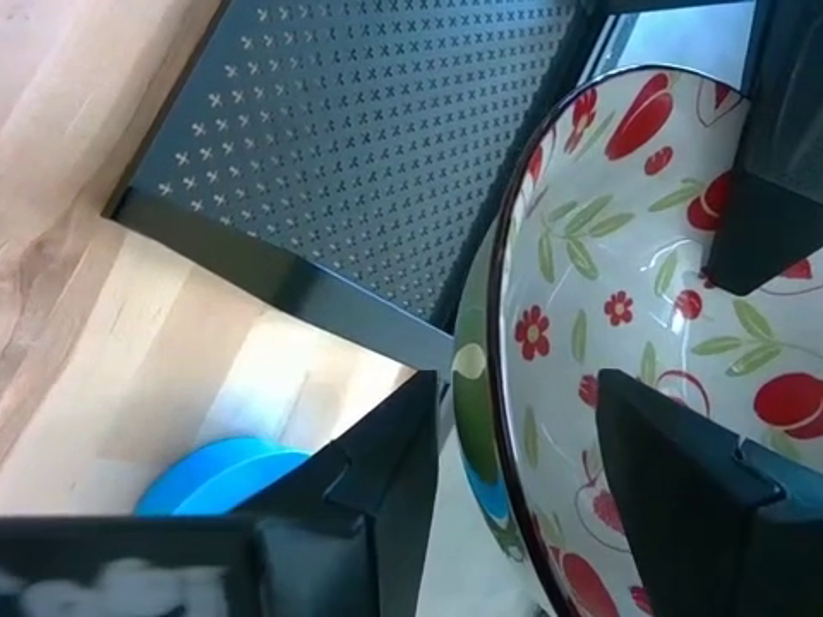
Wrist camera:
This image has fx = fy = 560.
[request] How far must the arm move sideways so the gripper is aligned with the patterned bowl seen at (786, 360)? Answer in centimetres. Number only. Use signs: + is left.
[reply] -6.9
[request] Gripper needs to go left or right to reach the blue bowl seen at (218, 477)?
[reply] left
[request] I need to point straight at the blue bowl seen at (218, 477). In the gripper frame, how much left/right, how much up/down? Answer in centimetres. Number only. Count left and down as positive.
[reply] [13.6, 11.6]
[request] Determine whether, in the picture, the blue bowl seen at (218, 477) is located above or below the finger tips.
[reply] below
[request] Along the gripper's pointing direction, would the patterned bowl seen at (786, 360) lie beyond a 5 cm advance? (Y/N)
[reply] N
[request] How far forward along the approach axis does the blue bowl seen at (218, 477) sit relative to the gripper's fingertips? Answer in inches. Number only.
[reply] 4.9
